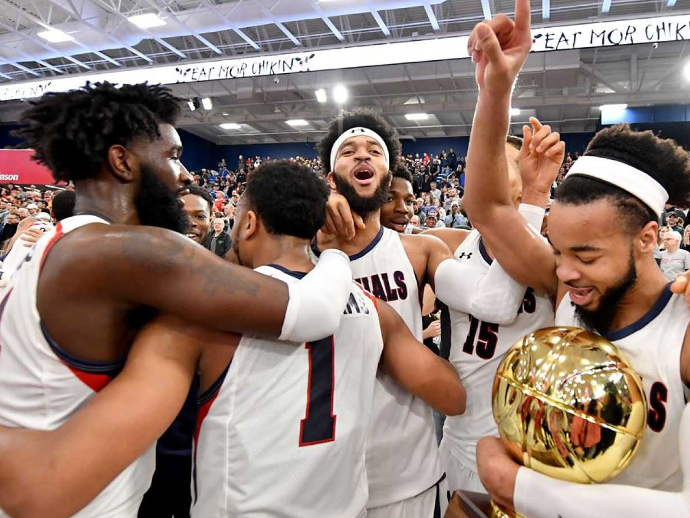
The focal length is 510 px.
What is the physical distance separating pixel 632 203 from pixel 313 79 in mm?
18020

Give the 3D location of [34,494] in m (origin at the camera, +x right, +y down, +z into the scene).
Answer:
(-0.74, 0.57, 1.24)

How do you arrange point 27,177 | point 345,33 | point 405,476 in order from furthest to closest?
point 27,177 > point 345,33 > point 405,476

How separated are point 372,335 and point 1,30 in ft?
65.7

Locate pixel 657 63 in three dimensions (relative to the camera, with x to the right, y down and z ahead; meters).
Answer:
(9.95, -6.21, 15.72)

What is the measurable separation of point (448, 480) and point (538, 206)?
4.36 ft

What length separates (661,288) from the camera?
4.47 feet

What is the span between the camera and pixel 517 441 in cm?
112

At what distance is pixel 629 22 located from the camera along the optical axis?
33.7 ft

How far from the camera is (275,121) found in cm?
2184

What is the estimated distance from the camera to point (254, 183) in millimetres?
1804

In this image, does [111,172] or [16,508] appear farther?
[111,172]

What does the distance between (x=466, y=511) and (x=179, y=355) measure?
852 mm

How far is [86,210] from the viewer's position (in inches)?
62.9

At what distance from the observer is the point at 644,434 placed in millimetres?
1169

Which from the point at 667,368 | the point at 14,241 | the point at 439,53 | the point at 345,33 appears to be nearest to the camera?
the point at 667,368

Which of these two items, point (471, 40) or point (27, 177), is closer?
point (471, 40)

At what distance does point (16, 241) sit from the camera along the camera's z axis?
529 centimetres

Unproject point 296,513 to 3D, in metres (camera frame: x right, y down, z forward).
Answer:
(-0.14, 0.73, 1.43)

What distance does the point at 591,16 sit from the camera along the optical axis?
13612mm

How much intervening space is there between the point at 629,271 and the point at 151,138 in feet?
5.02

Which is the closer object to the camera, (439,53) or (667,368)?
(667,368)

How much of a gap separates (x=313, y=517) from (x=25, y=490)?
74 centimetres
